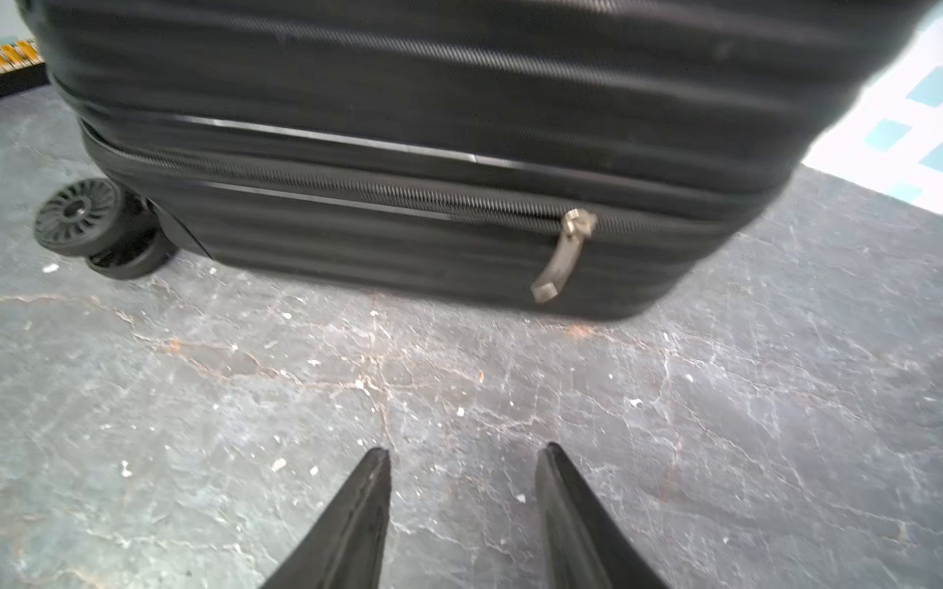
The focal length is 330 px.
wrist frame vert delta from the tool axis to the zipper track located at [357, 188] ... 5.9 centimetres up
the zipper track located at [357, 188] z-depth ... 14.4 centimetres
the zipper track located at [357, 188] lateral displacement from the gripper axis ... 4.8 centimetres to the left
